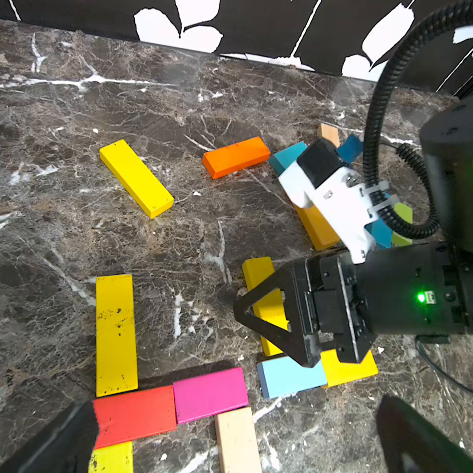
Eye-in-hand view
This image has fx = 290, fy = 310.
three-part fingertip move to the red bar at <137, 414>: 71 millimetres left; 115 millimetres down; 78 millimetres forward.
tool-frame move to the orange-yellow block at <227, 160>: 7 millimetres left; 13 millimetres up; 302 millimetres forward.
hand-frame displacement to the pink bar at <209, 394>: 18 millimetres left; 120 millimetres down; 97 millimetres forward.
